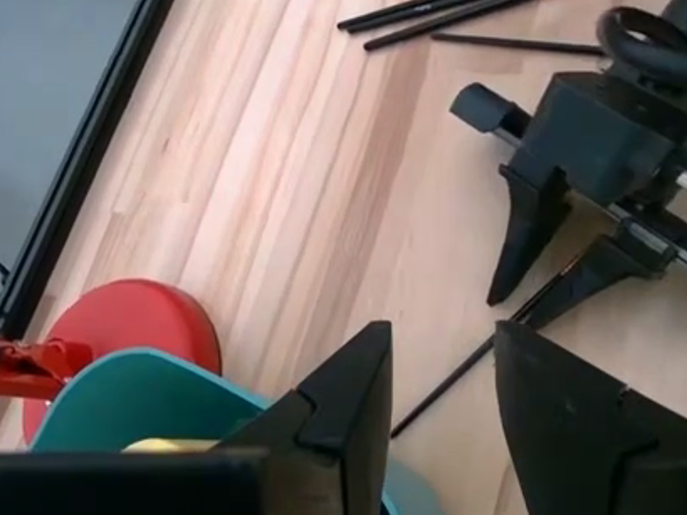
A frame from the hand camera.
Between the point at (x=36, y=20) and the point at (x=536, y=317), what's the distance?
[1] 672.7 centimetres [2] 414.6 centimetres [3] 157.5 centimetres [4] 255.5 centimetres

[4] 255.5 centimetres

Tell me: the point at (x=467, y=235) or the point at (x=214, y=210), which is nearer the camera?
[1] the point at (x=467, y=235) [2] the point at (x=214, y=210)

[1] the point at (x=467, y=235)

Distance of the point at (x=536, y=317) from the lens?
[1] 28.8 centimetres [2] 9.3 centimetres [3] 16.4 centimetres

[1] 28.8 centimetres

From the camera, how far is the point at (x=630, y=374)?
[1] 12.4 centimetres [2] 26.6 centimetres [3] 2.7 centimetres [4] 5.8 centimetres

[2] 26.6 centimetres

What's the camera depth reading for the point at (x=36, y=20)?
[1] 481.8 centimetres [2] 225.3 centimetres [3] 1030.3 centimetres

[2] 225.3 centimetres

